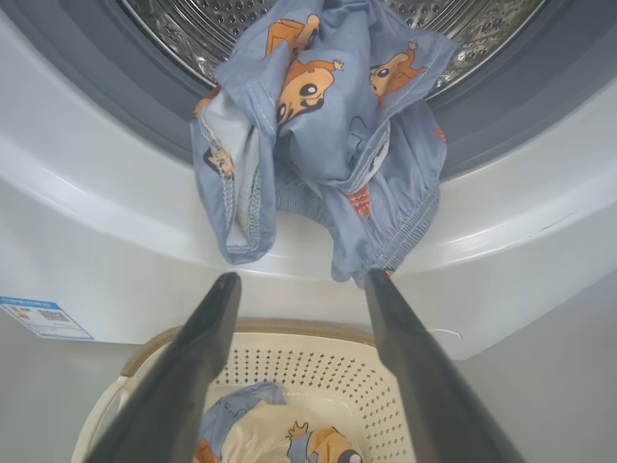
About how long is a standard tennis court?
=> A standard tennis court is about 23.8 metres (78 feet) long.
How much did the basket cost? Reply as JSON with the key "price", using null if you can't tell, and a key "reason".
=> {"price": null, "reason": "The photo doesn't show what the basket cost."}
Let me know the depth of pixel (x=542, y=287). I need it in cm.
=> 28.7 cm
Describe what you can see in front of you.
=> I see a white front-loading washing machine with its drum open, and a light blue garment with cartoon prints hanging over the rim. Below it is a cream basket with small holes, holding more printed fabric. Two dark gripper fingers reach into the view from the bottom.
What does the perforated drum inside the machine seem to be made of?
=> Shiny metal, probably stainless steel
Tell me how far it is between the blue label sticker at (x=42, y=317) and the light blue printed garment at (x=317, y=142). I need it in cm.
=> 37.2 cm
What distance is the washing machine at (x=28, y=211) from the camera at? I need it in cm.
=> 20.5 cm
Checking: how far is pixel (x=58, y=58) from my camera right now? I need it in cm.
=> 15.0 cm
